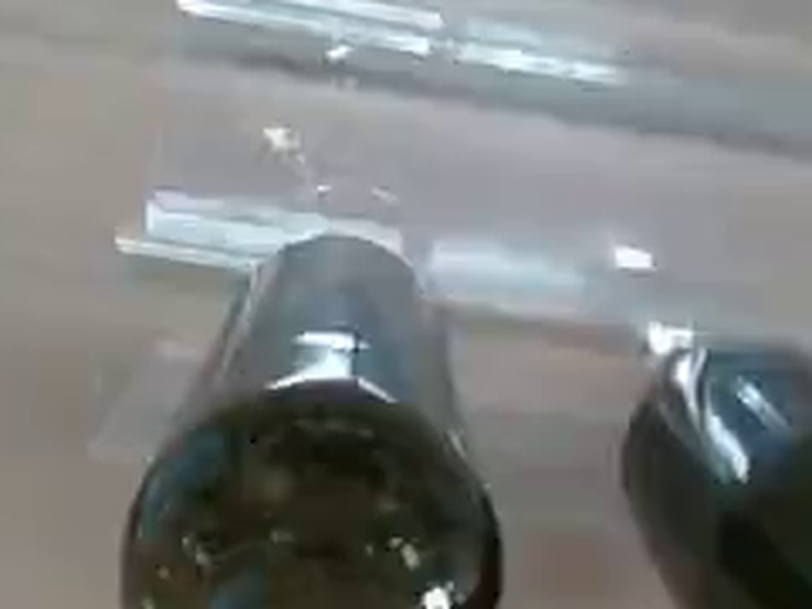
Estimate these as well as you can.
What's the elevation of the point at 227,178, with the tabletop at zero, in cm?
0.0

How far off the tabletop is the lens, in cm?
58.3

